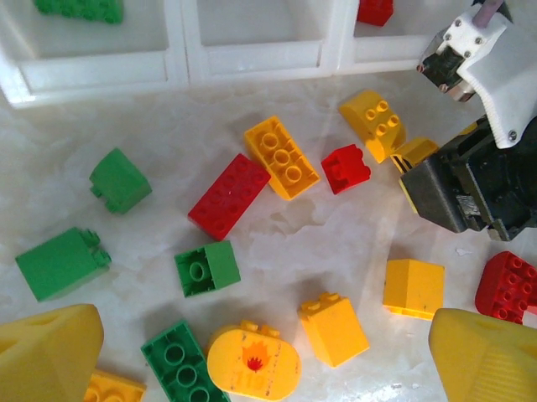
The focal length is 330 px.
> Pushing the green brick at (x=71, y=259) leftward: does that bring it nearer the image centre?
no
> If a push sent the green brick at (x=71, y=259) sliding toward the yellow brick at (x=329, y=318), which direction would it head from the camera's viewpoint, left or right?
right
